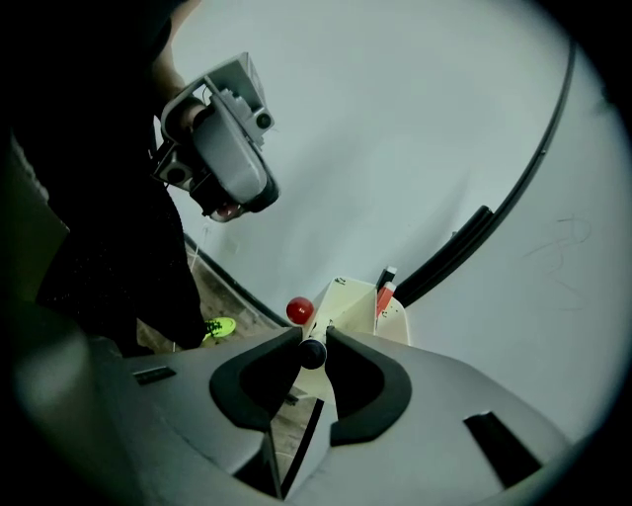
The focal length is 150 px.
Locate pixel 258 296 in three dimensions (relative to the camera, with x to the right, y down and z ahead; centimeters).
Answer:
(-39.8, 31.3, 95.7)

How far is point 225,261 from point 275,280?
1.321 feet

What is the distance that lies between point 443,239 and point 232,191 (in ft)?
2.246

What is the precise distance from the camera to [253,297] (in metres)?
0.961

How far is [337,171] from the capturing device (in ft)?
1.712

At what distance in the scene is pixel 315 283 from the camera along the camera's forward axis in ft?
2.484

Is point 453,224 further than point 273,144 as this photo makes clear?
No

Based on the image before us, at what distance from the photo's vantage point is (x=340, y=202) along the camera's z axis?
0.565 m

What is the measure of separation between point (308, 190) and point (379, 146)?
1.039 feet

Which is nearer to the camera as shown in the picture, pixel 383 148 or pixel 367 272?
pixel 383 148

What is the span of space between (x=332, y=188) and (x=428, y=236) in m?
0.422

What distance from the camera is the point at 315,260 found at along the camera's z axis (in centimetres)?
70.2

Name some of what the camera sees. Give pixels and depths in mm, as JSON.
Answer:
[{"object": "red marker", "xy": [384, 295], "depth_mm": 153}, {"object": "whiteboard marker", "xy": [312, 355], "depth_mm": 91}, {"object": "cream marker box", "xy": [349, 304], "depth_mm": 198}, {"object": "red ball", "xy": [299, 310], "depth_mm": 149}]

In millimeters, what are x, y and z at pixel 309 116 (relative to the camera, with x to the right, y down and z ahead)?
(-27, -526, 462)

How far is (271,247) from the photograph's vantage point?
0.757 metres

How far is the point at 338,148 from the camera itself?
1.598ft

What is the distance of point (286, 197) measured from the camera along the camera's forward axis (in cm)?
62.3

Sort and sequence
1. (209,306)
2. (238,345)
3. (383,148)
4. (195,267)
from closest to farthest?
(238,345), (383,148), (209,306), (195,267)
